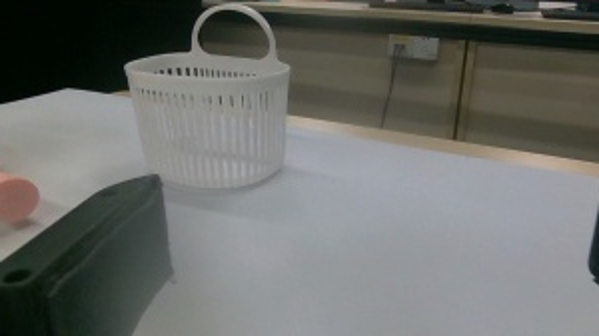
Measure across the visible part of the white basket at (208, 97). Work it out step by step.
Real span ≈ 12.8 cm
Edge pixels: (135, 116), (288, 83)
Span in the image = sqrt((288 - 135)^2 + (116 - 83)^2) = 157 px
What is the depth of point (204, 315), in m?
0.228
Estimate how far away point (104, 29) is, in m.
1.189
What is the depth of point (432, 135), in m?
1.584
